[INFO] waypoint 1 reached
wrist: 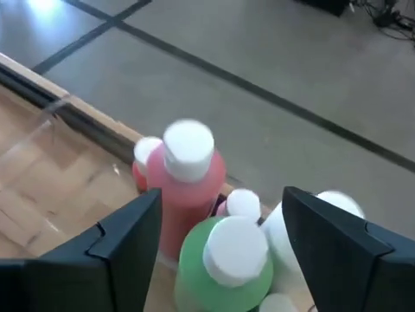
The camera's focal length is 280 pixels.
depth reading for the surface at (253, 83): 167.0 cm
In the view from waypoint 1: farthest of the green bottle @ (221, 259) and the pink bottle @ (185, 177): the pink bottle
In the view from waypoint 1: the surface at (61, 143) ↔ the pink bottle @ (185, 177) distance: 23.9 cm
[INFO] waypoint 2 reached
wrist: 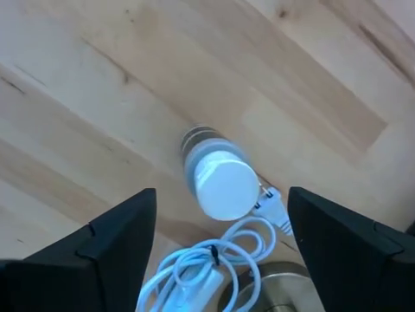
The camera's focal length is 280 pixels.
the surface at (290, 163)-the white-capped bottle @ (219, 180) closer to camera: the white-capped bottle @ (219, 180)
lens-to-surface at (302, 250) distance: 10.4 cm
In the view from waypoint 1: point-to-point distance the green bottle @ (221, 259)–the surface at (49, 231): 22.6 cm
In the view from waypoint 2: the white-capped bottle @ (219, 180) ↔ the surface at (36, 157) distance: 15.2 cm
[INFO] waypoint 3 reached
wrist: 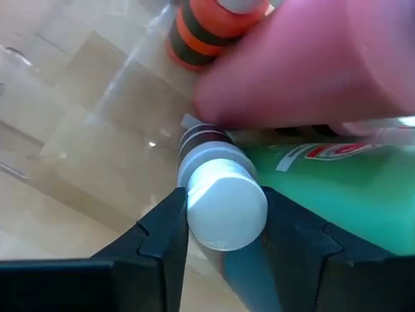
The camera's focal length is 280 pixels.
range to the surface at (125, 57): 17.8 cm
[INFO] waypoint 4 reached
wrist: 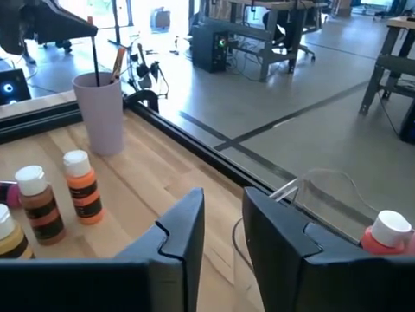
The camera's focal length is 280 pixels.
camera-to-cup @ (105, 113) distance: 46.0 cm
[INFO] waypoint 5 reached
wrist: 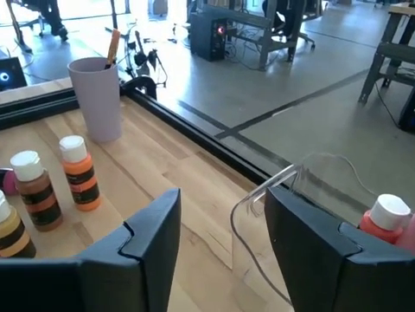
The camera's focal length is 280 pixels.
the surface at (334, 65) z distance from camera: 354.1 cm
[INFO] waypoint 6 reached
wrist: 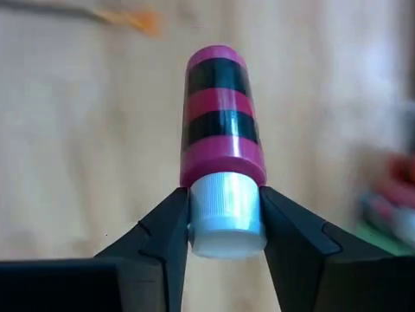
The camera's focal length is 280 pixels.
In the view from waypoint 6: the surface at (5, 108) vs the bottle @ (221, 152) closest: the bottle @ (221, 152)
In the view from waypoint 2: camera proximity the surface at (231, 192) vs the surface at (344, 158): the surface at (231, 192)
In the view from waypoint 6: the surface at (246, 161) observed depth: 10.2 cm
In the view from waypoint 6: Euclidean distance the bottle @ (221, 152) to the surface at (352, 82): 28.9 cm
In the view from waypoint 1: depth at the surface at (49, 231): 27.4 cm
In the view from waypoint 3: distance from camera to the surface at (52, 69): 16.6 cm
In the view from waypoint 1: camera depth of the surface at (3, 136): 32.5 cm
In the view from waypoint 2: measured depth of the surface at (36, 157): 19.9 cm
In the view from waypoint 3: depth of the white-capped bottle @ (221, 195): 9.0 cm
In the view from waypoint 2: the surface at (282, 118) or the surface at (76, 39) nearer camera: the surface at (76, 39)
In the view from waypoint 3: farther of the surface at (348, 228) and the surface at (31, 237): the surface at (31, 237)
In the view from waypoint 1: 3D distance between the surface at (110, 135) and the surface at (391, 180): 149.6 cm
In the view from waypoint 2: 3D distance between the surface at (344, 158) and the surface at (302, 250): 15.0 cm
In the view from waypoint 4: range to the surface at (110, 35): 457.9 cm
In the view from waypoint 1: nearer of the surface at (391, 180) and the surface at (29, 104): the surface at (29, 104)
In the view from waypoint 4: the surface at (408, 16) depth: 233.3 cm
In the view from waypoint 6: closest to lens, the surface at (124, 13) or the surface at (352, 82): the surface at (124, 13)
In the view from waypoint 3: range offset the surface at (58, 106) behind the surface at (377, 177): 8.2 cm
